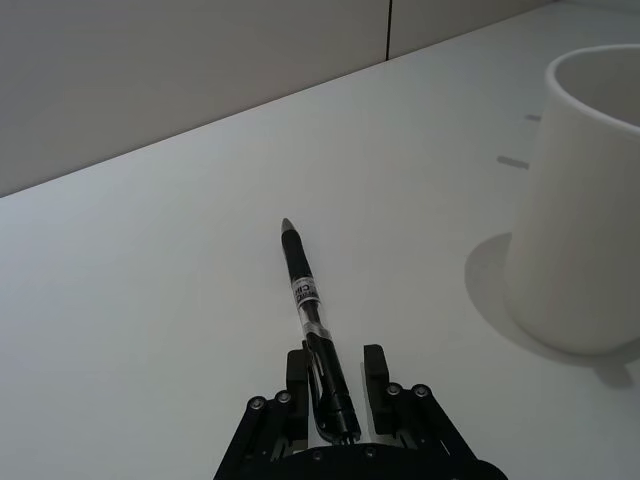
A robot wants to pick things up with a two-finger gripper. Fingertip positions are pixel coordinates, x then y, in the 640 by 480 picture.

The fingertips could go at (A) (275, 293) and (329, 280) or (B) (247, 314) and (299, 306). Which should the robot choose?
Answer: A

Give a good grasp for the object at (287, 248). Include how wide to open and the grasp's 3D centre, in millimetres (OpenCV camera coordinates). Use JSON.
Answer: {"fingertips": [[270, 287], [331, 277]], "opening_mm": 35, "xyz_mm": [-11, 27, 222]}

